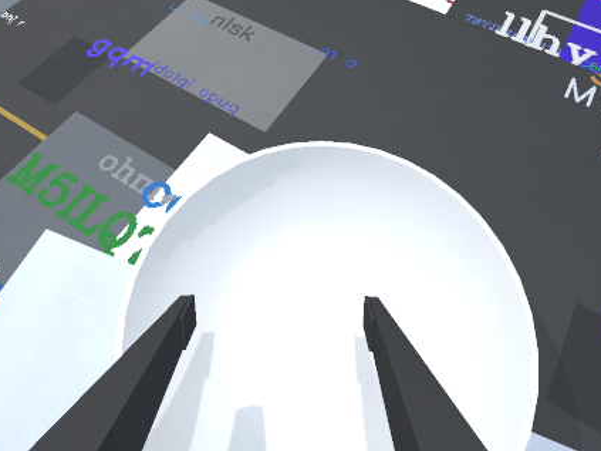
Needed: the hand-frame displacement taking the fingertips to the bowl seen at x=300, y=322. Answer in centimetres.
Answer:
right 0.8, then down 3.2, then forward 3.9
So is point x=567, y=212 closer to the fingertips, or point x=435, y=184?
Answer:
point x=435, y=184
